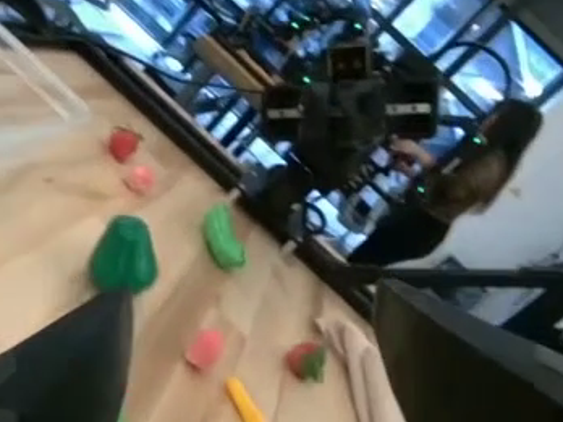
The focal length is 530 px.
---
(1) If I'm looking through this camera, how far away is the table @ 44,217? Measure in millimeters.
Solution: 377 millimeters
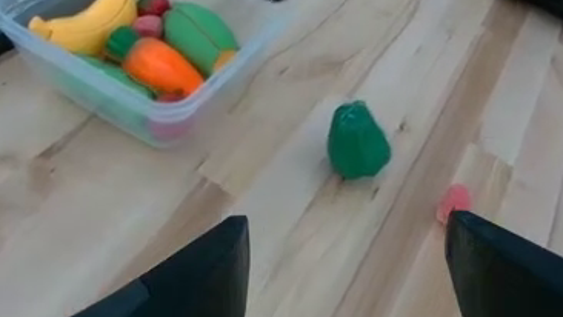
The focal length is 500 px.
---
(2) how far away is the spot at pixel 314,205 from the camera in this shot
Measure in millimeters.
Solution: 374 millimeters
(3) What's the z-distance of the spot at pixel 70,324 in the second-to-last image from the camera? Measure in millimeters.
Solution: 80 millimeters
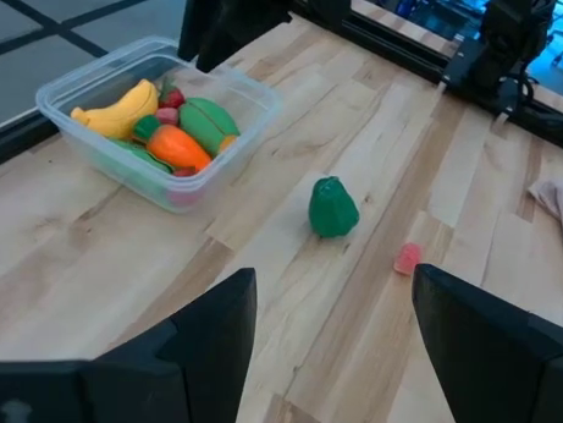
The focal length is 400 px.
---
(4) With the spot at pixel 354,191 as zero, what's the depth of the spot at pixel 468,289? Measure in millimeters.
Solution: -362 millimeters
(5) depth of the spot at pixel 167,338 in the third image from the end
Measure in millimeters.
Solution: 382 millimeters
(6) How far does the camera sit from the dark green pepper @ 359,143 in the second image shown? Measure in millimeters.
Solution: 363 millimeters
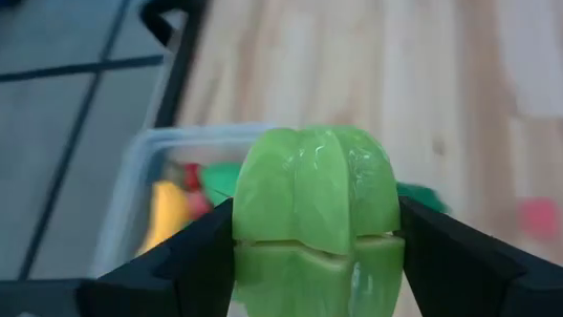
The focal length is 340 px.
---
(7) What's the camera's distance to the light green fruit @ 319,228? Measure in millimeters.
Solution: 85 millimeters
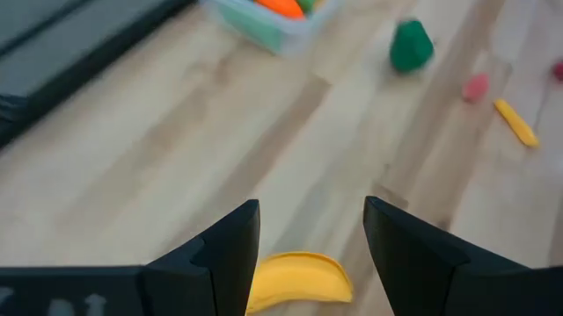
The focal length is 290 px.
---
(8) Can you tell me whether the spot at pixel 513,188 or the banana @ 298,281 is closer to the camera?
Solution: the banana @ 298,281
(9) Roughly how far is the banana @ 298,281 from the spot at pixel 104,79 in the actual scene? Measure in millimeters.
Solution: 303 millimeters
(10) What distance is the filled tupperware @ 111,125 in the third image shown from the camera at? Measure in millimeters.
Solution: 387 millimeters
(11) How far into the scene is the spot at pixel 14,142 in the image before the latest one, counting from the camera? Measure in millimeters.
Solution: 1987 millimeters
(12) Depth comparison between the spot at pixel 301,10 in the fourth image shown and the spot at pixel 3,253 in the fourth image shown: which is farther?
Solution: the spot at pixel 3,253 in the fourth image shown
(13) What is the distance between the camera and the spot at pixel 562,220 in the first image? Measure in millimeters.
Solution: 4444 millimeters
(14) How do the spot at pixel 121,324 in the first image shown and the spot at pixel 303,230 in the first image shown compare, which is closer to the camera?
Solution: the spot at pixel 121,324 in the first image shown
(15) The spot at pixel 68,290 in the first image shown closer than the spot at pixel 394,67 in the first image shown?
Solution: yes
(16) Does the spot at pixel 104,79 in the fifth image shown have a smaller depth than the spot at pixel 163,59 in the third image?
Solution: yes
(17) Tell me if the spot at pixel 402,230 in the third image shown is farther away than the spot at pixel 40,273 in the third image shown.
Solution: yes
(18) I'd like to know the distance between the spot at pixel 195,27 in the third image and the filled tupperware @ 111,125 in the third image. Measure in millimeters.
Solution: 134 millimeters
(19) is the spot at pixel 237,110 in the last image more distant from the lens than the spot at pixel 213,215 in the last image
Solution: yes
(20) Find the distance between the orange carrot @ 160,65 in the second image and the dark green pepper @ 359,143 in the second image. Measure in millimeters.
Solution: 161 millimeters
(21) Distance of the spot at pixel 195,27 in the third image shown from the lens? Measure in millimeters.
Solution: 317 millimeters
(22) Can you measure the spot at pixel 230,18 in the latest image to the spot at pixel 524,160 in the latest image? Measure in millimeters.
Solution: 370 millimeters
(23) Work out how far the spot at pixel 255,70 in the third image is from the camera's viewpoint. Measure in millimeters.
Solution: 561 millimeters
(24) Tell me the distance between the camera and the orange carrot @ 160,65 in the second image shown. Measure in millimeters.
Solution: 381 millimeters
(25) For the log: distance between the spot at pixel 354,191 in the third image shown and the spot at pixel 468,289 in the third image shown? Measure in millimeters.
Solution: 367 millimeters
